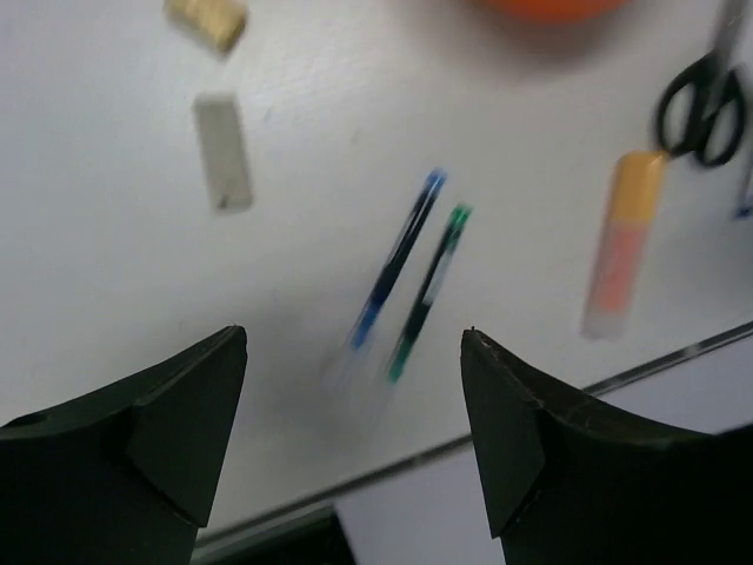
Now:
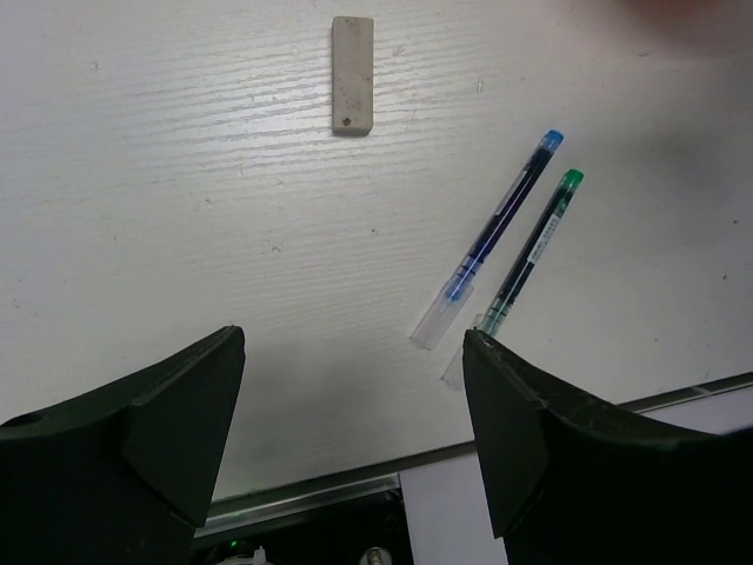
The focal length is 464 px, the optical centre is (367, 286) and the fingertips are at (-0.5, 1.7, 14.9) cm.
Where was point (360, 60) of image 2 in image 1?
[227, 139]
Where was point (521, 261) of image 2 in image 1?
[420, 300]
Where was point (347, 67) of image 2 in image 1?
[216, 148]
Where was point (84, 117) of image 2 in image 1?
out of view
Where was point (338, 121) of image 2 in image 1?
[217, 199]
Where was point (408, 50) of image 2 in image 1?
[278, 110]
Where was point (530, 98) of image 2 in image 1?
[408, 141]
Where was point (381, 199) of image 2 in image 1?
[275, 261]
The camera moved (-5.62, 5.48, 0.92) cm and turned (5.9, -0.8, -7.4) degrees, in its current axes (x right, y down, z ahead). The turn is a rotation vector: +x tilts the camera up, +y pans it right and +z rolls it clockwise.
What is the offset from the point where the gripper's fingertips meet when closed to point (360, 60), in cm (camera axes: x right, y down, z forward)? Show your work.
Same point in image 1: (227, 139)
Lens distortion: small
Without the rotation = (227, 139) rotated by (-5.9, 0.8, 7.4) degrees = (254, 175)
Parallax in y = 175 - 60 = 115 px
Pixels from centre = 175 - 286 = -111 px
Depth = (focal length · move down - pixels from centre · move ahead) / parallax = (464 · 5.48 - (-111) · 0.92) / 115 = (2542.72 - (-102.12)) / 115 = 2644.84 / 115 = 23.0 cm
Right of the camera = (x - centre x) · depth / focal length = (360 - 367) · 23.0 / 464 = -0.3 cm
Down from the camera = (y - centre y) · depth / focal length = (60 - 286) · 23.0 / 464 = -11.2 cm
Offset = (right, down, depth) - fingertips = (-0.3, -11.2, 23.0) - (-0.5, 1.7, 14.9) = (0.2, -12.9, 8.1) cm
Would the fingertips close on that exact spot? no
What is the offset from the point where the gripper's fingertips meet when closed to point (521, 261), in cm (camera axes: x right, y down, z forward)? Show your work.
Same point in image 1: (420, 300)
Lens distortion: small
Without the rotation = (420, 300) rotated by (-5.9, 0.8, 7.4) degrees = (422, 355)
Parallax in x = 422 - 521 = -99 px
Pixels from centre = 422 - 367 = 55 px
Depth = (focal length · move right - pixels from centre · move ahead) / parallax = (464 · (-5.62) - 55 · 0.92) / (-99) = (-2607.68 - 50.6) / (-99) = -2658.28 / (-99) = 26.9 cm
Right of the camera = (x - centre x) · depth / focal length = (521 - 367) · 26.9 / 464 = 8.9 cm
Down from the camera = (y - centre y) · depth / focal length = (261 - 286) · 26.9 / 464 = -1.4 cm
Offset = (right, down, depth) - fingertips = (8.9, -1.4, 26.9) - (-0.5, 1.7, 14.9) = (9.4, -3.1, 12.0) cm
Would the fingertips close on that exact spot? no
